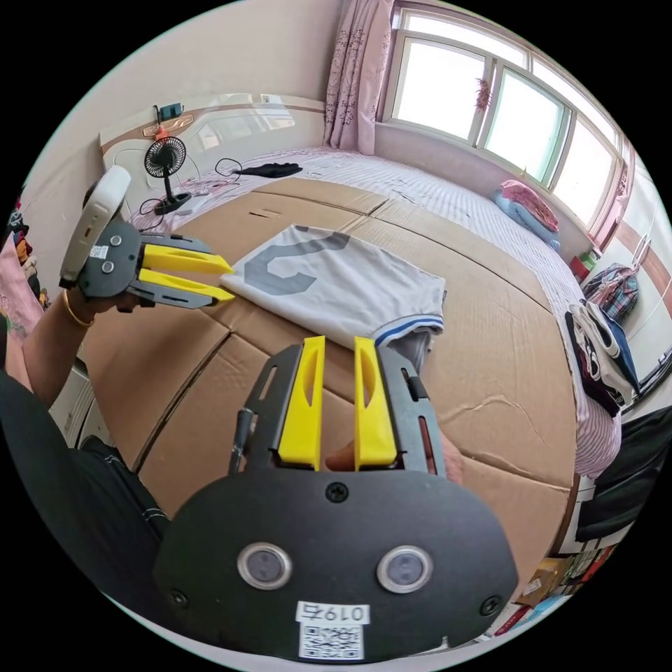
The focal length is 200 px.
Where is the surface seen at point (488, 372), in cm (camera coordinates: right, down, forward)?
(26.9, 5.5, 28.6)

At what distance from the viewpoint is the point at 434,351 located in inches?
11.85

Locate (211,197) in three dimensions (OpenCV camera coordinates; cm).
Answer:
(-59.3, -68.2, 67.1)

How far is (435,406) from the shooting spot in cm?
24.2

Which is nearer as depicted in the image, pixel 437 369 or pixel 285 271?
pixel 437 369

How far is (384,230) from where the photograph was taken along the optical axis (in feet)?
1.696

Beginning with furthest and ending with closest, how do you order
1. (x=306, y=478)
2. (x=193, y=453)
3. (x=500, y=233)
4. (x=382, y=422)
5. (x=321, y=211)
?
(x=500, y=233) → (x=321, y=211) → (x=193, y=453) → (x=382, y=422) → (x=306, y=478)

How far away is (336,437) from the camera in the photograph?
0.729 ft

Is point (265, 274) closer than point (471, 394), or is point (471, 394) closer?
point (471, 394)

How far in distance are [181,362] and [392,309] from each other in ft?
1.129

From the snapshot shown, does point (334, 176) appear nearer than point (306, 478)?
No

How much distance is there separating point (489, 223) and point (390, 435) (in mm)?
1446

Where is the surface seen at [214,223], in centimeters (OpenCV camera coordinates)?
(-40.0, -38.6, 50.3)

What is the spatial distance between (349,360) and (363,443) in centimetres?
21.2

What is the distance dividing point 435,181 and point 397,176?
0.474m

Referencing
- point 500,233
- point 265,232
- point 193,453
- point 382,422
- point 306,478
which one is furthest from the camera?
point 500,233

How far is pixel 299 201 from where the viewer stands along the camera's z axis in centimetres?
60.3

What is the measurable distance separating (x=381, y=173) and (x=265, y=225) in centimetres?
123.9

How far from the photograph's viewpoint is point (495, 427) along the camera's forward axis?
0.768 feet

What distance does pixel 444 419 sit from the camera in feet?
0.790

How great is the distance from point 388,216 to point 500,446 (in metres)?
0.699

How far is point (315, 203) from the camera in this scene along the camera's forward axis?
23.64 inches

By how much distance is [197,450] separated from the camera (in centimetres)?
19.6
